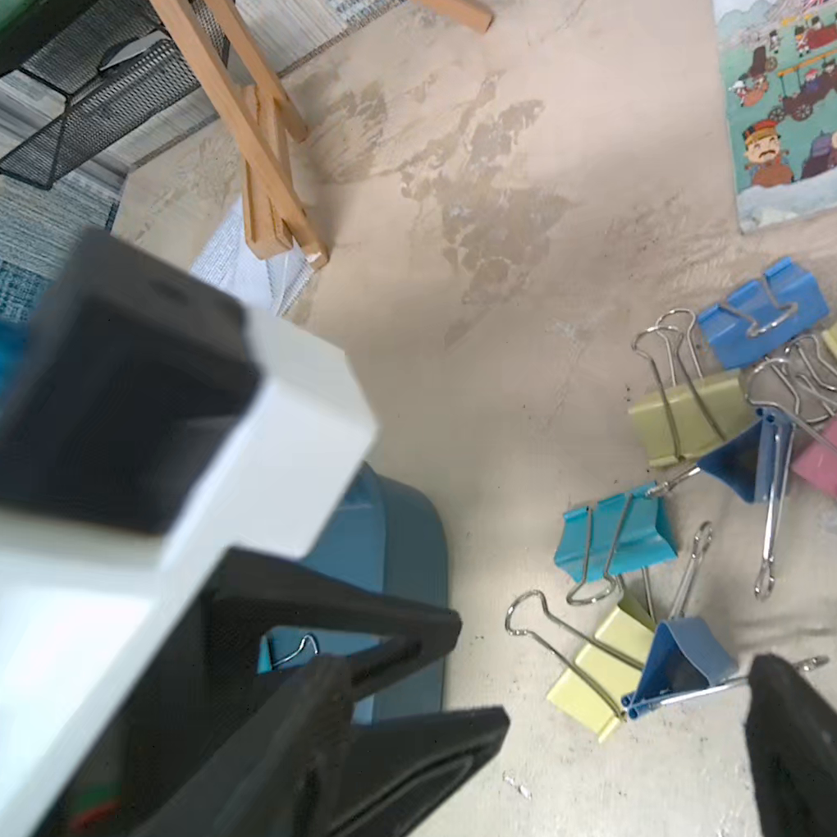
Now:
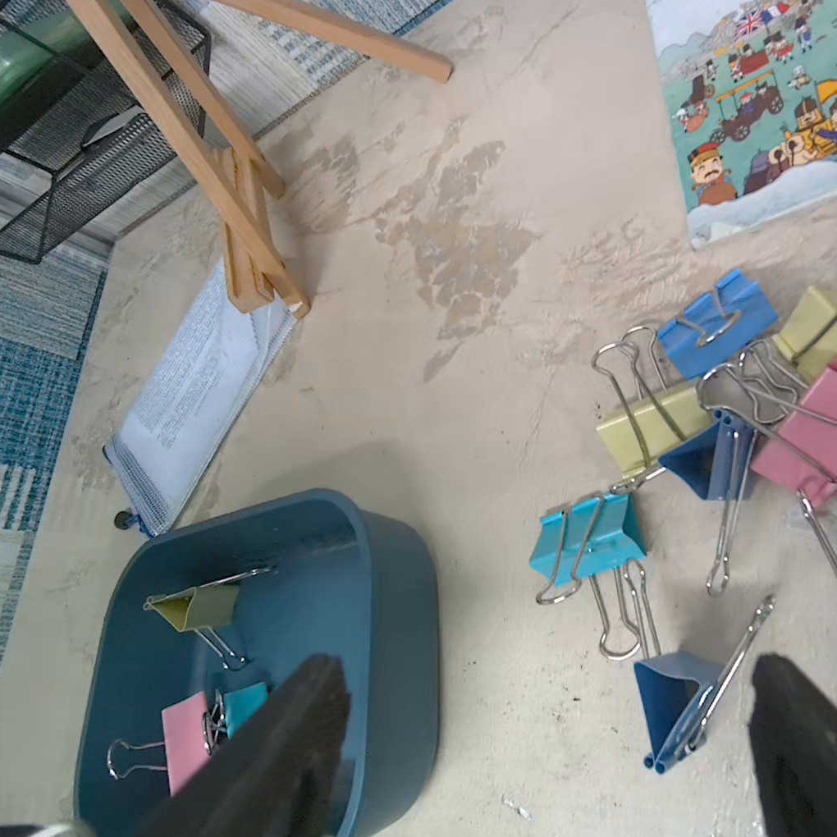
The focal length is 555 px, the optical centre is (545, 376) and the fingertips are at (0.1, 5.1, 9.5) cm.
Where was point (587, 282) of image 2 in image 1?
[624, 258]
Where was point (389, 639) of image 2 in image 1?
[398, 605]
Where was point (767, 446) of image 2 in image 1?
[810, 448]
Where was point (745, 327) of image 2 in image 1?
[799, 320]
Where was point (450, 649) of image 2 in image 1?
[457, 620]
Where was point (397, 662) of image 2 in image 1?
[405, 630]
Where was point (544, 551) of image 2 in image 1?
[570, 548]
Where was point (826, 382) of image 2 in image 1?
out of view
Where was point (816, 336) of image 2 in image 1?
out of view
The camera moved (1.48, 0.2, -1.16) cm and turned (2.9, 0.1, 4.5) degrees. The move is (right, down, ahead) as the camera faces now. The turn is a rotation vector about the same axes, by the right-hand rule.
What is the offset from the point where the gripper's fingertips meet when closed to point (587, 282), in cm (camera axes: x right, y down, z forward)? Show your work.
Match in image 1: (624, 258)
Lens distortion: small
Without the rotation = (624, 258) rotated by (-2.9, -0.1, -4.5) degrees = (614, 281)
Parallax in x = 614 - 587 = 27 px
Pixels from centre = 614 - 545 = 69 px
Depth = (focal length * move right - pixels from centre * move ahead) / parallax = (555 * 1.48 - 69 * (-1.16)) / 27 = (821.4 - (-80.04)) / 27 = 901.44 / 27 = 33.4 cm
Right of the camera ≈ 2.5 cm
Down from the camera ≈ -5.3 cm
From the fingertips = (right, down, depth) - fingertips = (2.5, -5.3, 33.4) - (0.1, 5.1, 9.5) = (2.4, -10.4, 23.9) cm
Between the fingers? no
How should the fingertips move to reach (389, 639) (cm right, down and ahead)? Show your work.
Match in image 1: (398, 605)
Lens distortion: small
Without the rotation = (398, 605) rotated by (-2.9, -0.1, -4.5) degrees = (414, 650)
Parallax in x = 414 - 389 = 25 px
Pixels from centre = 414 - 545 = -131 px
Depth = (focal length * move right - pixels from centre * move ahead) / parallax = (555 * 1.48 - (-131) * (-1.16)) / 25 = (821.4 - 151.96) / 25 = 669.44 / 25 = 26.8 cm
Right of the camera ≈ -7.6 cm
Down from the camera ≈ 11.9 cm
From the fingertips = (right, down, depth) - fingertips = (-7.6, 11.9, 26.8) - (0.1, 5.1, 9.5) = (-7.7, 6.8, 17.3) cm
Between the fingers? no
